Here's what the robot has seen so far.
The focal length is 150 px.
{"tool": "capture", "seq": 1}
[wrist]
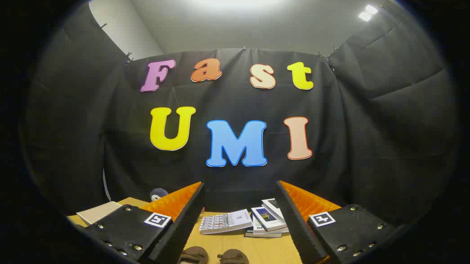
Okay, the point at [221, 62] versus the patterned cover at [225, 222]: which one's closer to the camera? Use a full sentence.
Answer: Between the point at [221, 62] and the patterned cover at [225, 222], the one that comes first in depth is the patterned cover at [225, 222].
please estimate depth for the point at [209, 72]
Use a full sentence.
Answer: The point at [209, 72] is at a depth of 0.940 metres.
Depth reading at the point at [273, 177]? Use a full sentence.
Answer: In camera coordinates, the point at [273, 177] has a depth of 0.790 metres.
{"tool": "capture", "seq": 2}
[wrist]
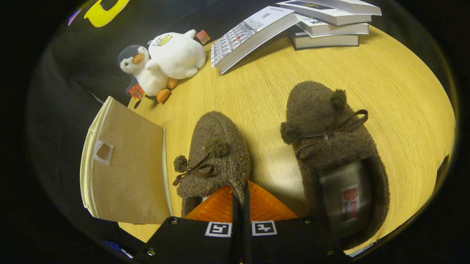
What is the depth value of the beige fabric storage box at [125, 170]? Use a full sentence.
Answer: Seen from the camera, the beige fabric storage box at [125, 170] lies at a depth of 0.186 metres.
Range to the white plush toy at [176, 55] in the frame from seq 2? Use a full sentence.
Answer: The white plush toy at [176, 55] in the frame from seq 2 lies at roughly 0.327 metres from the camera.
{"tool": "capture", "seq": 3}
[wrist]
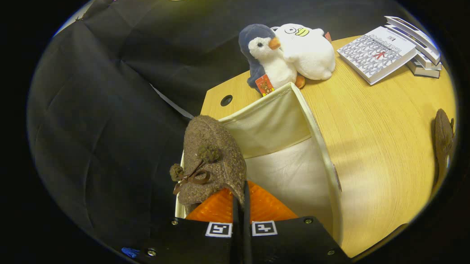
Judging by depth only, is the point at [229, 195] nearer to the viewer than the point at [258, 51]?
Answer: Yes.
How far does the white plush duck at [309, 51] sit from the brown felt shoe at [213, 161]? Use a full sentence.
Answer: The actual distance between the brown felt shoe at [213, 161] and the white plush duck at [309, 51] is close to 0.329 metres.
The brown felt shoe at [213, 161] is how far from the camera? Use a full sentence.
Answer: The distance between the lens and the brown felt shoe at [213, 161] is 0.140 metres.
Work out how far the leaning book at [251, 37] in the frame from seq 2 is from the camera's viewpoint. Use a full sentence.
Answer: The picture puts the leaning book at [251, 37] in the frame from seq 2 at a depth of 0.245 metres.
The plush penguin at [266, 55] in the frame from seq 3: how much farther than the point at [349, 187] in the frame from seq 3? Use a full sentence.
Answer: Along the viewing axis, the plush penguin at [266, 55] in the frame from seq 3 lies beyond the point at [349, 187] in the frame from seq 3 by 0.083 metres.
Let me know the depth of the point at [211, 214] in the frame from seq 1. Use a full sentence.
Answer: The camera is separated from the point at [211, 214] in the frame from seq 1 by 0.719 metres.
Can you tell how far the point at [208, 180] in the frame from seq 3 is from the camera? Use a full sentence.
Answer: From the look of it, the point at [208, 180] in the frame from seq 3 is 0.132 metres from the camera.
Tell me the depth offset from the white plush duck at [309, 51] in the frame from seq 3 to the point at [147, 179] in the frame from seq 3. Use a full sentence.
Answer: Taking the white plush duck at [309, 51] in the frame from seq 3 as the reference, the point at [147, 179] in the frame from seq 3 is farther away by 0.382 metres.
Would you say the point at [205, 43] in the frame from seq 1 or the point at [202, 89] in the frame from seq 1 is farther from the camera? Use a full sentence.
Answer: Comparing the point at [202, 89] in the frame from seq 1 and the point at [205, 43] in the frame from seq 1, the more distant object is the point at [205, 43] in the frame from seq 1.
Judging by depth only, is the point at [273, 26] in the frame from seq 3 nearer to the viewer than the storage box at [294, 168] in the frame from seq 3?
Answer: No.
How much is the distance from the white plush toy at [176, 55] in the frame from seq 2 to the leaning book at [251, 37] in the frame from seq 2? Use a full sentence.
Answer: The straight-line distance between the white plush toy at [176, 55] in the frame from seq 2 and the leaning book at [251, 37] in the frame from seq 2 is 0.209 metres.
